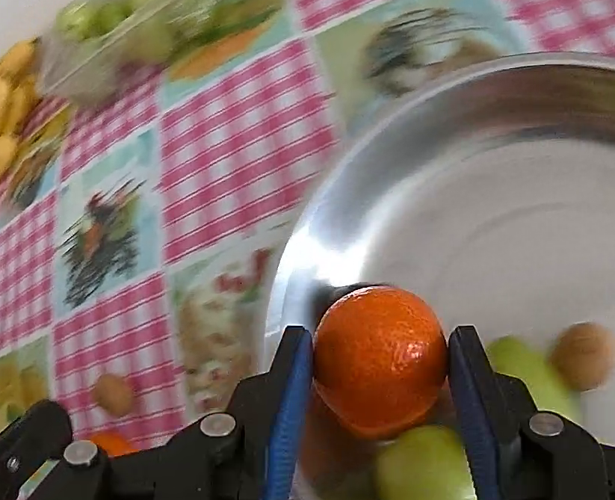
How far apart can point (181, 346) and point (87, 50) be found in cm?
25.3

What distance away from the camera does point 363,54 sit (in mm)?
256

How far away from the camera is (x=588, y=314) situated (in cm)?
15.8

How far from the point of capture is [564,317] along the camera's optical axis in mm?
163

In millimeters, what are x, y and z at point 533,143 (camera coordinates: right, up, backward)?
(103, 48, -188)

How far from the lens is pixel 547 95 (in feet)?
0.578

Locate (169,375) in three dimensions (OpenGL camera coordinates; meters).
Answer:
(-0.078, -0.070, -0.241)

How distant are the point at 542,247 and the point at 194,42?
30.8 cm

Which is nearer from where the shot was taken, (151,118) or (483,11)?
(483,11)

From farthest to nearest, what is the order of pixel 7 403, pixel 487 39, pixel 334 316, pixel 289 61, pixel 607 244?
pixel 7 403
pixel 289 61
pixel 487 39
pixel 607 244
pixel 334 316

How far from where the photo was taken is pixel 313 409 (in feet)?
0.594

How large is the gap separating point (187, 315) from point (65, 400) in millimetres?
127

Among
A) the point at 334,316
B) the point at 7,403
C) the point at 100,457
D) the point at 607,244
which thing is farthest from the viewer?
the point at 7,403

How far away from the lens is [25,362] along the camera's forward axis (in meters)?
0.309

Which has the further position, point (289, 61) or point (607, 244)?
point (289, 61)

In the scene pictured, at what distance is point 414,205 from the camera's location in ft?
0.674

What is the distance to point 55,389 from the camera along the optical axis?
283 millimetres

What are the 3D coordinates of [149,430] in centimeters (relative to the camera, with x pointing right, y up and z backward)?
(-9.2, -10.2, -23.6)

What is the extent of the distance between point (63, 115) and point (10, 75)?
0.093 meters

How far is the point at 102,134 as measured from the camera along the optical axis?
35.1 cm

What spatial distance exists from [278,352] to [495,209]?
12.9cm

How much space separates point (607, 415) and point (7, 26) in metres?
0.620
